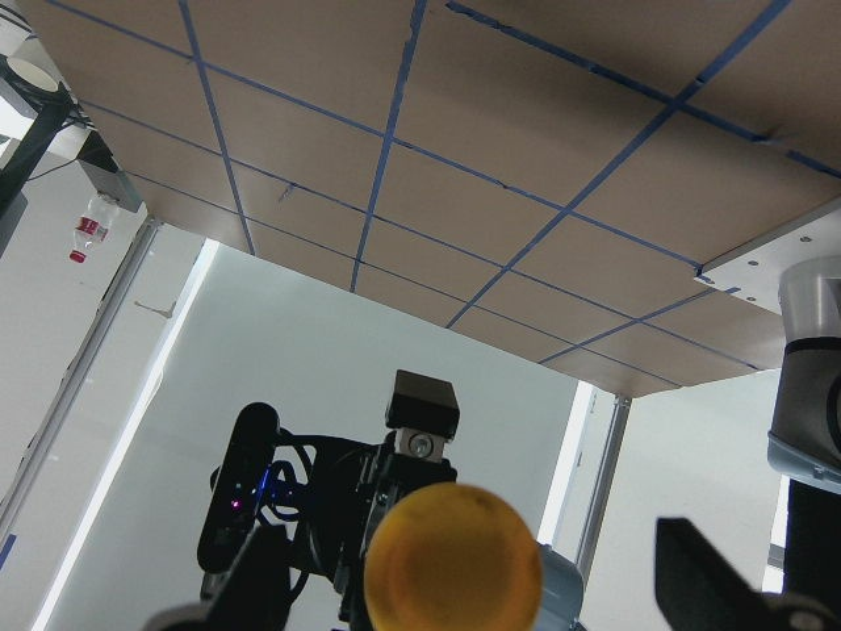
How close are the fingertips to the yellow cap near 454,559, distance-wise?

roughly 0.030 metres

